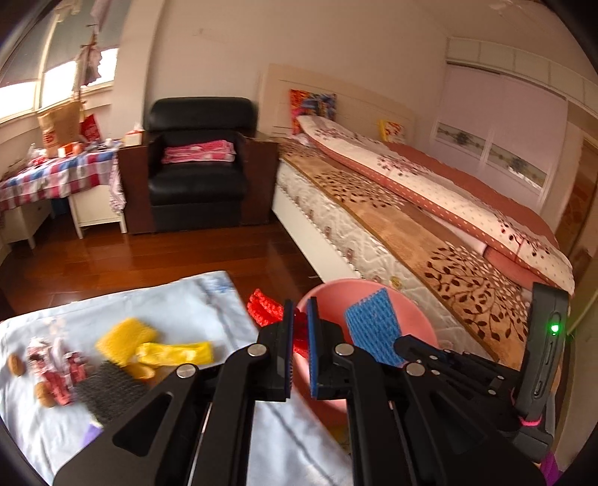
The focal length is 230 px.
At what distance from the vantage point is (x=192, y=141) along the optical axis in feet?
4.41

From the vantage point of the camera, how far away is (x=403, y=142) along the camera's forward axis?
2.05 metres

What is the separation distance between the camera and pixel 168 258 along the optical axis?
107.1cm

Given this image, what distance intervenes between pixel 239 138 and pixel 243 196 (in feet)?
1.33

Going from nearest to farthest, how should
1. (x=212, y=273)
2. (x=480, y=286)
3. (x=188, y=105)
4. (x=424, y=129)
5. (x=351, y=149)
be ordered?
(x=212, y=273), (x=480, y=286), (x=351, y=149), (x=188, y=105), (x=424, y=129)

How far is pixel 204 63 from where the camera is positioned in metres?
1.23

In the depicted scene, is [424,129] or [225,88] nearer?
[225,88]

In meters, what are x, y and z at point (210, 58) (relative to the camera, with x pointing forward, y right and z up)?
(1.218, -0.685, 1.443)

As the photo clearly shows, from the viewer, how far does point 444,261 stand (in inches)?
20.90

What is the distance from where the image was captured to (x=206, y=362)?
0.763ft

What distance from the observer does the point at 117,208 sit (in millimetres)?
953

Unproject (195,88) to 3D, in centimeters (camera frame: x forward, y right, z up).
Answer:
(132.1, -80.1, 121.5)

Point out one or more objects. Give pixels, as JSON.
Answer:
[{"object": "red foam net", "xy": [266, 308]}]

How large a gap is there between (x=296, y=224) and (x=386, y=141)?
4.784 ft

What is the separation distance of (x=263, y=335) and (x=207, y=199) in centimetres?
125.2

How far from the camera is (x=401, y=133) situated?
2031mm

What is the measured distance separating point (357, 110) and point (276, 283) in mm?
1718

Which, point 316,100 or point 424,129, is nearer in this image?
point 316,100
